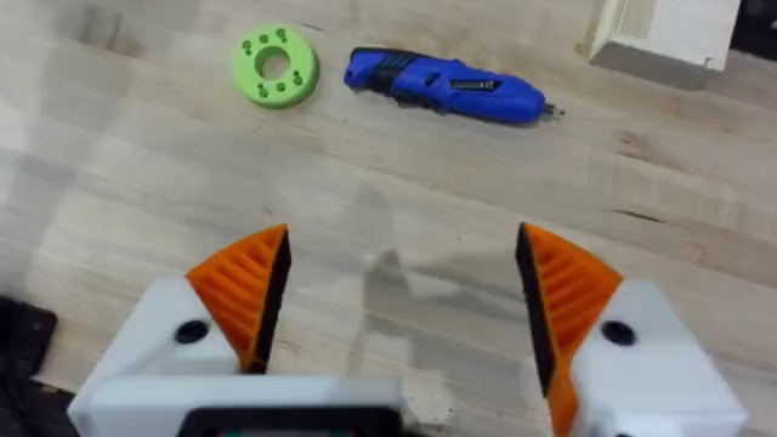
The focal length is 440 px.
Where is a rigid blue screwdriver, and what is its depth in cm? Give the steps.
Location: (443, 89)
Edge pixels: (347, 65), (554, 107)
Size in pixels = √((554 - 347)² + (107 - 65)²) = 211 px
True size ≈ 22.1 cm
Depth = focal length · true size / size in pixels = 440 · 22.1 / 211 = 46.1 cm
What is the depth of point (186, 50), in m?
0.493
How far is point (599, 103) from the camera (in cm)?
47.4
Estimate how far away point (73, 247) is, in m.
0.475
